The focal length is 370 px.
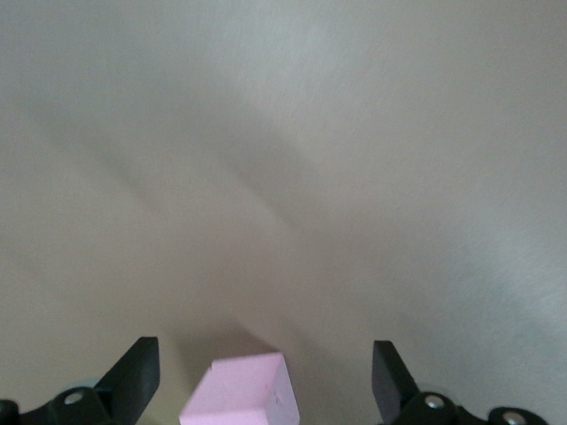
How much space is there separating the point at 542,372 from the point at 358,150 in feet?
0.678

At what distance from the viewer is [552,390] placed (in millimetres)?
253

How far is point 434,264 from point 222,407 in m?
0.175

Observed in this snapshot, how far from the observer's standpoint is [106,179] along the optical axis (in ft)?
0.940

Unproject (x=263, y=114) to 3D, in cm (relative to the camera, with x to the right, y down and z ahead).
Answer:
(-1.4, -6.8, 25.7)

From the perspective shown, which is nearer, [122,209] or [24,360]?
[122,209]

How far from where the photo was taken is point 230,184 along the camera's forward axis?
0.884 feet

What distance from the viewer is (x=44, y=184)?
0.297m

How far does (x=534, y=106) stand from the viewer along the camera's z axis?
226 mm

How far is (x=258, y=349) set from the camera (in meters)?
0.289

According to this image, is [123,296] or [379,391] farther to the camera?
[123,296]

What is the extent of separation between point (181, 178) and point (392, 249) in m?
0.164

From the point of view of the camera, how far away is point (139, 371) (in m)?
0.130

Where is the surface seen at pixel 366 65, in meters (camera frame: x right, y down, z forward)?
(0.055, -0.097, 0.240)

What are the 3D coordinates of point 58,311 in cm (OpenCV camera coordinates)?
(-19.7, 8.6, 31.7)

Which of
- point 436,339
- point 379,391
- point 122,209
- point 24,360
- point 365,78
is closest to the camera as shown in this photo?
point 379,391

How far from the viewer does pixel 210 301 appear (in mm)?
289

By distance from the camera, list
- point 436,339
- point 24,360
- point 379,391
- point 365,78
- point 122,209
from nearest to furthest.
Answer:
1. point 379,391
2. point 365,78
3. point 436,339
4. point 122,209
5. point 24,360

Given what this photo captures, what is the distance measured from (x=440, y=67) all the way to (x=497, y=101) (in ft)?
0.138

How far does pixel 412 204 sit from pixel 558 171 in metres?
0.092

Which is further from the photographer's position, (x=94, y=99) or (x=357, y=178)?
(x=94, y=99)

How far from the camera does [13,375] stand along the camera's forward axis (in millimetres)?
339

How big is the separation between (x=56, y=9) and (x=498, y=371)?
0.417m
